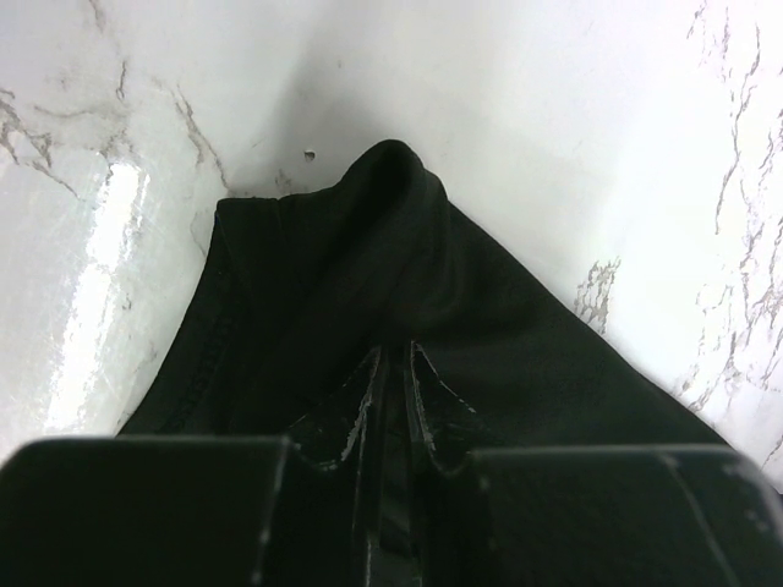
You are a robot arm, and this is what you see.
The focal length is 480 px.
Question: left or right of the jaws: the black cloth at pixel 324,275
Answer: Left, as far as I can tell.

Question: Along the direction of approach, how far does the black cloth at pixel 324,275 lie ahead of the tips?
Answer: Close to 0.9 centimeters.

